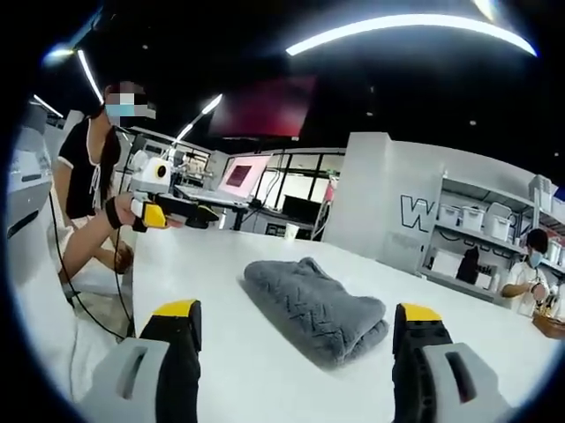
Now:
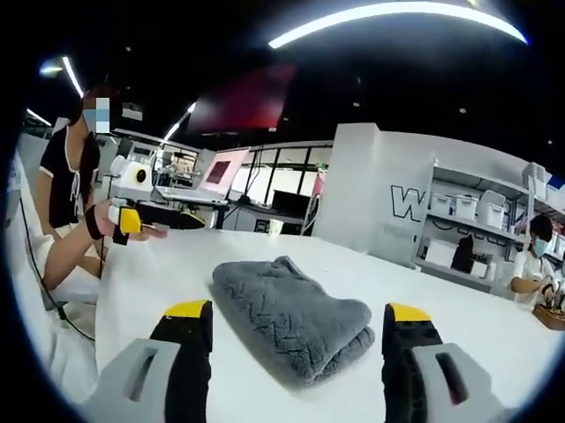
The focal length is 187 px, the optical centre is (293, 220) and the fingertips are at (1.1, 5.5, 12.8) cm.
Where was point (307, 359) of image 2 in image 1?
[341, 339]
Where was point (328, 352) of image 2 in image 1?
[358, 333]
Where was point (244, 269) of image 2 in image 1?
[275, 267]
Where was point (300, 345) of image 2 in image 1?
[334, 328]
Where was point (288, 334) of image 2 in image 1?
[323, 319]
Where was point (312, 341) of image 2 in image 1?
[345, 324]
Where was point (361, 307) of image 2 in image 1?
[378, 303]
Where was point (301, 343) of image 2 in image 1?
[335, 326]
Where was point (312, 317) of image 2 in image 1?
[340, 308]
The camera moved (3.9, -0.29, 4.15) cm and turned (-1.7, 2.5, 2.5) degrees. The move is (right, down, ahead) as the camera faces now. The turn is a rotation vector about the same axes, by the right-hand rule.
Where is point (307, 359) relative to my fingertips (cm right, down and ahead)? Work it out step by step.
In image 1: (341, 339)
Lens distortion: too large to triangulate
Depth ≈ 13.7 cm
Right of the camera ≈ 1.3 cm
Down from the camera ≈ 12.9 cm
From the fingertips = (right, down, depth) - fingertips = (1.3, 12.9, 13.7) - (1.1, 5.5, 12.8) = (0.2, 7.4, 0.9) cm
If I closed now, would that point be between the fingertips? no
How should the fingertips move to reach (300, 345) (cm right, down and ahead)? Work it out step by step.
In image 1: (334, 328)
Lens distortion: too large to triangulate
Depth ≈ 15.0 cm
Right of the camera ≈ 0.7 cm
Down from the camera ≈ 12.1 cm
From the fingertips = (right, down, depth) - fingertips = (0.7, 12.1, 15.0) - (1.1, 5.5, 12.8) = (-0.4, 6.6, 2.2) cm
If I closed now, would that point be between the fingertips? no
